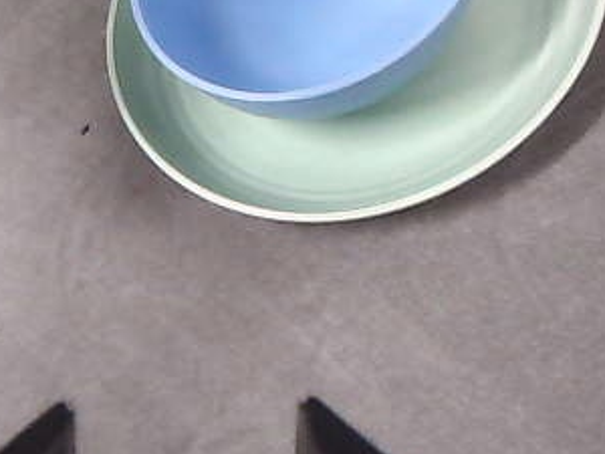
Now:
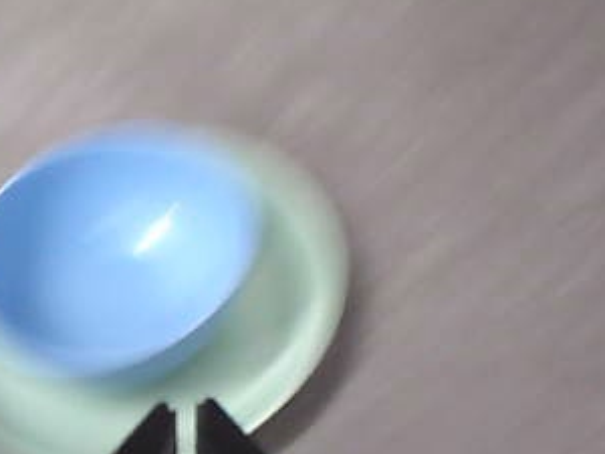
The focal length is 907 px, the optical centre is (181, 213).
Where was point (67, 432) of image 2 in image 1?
[288, 159]
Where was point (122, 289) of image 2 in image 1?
out of view
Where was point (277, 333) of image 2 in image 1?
[525, 22]
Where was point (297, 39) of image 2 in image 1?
out of view
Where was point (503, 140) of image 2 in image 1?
out of view
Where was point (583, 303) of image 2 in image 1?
out of view
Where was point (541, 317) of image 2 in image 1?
out of view
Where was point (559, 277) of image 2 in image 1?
out of view
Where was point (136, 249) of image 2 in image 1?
out of view
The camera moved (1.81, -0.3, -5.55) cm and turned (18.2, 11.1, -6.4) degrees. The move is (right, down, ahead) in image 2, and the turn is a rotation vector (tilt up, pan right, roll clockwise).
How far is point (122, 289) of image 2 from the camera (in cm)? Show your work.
Match in image 1: out of view, so can't triangulate
Depth ≈ 46.5 cm
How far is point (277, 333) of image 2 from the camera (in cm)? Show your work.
Match in image 1: (525, 22)
Lens distortion: small
Without the rotation = (525, 22) rotated by (-18.2, -11.1, 6.4) degrees = (334, 343)
Shift in x = 334 - 277 = 57 px
Pixels from centre = 334 - 181 = 153 px
Depth = (focal length · move right - pixels from centre · move ahead) / shift = (907 · 1.81 - 153 · (-5.55)) / 57 = (1641.67 - (-849.15)) / 57 = 2490.82 / 57 = 43.7 cm
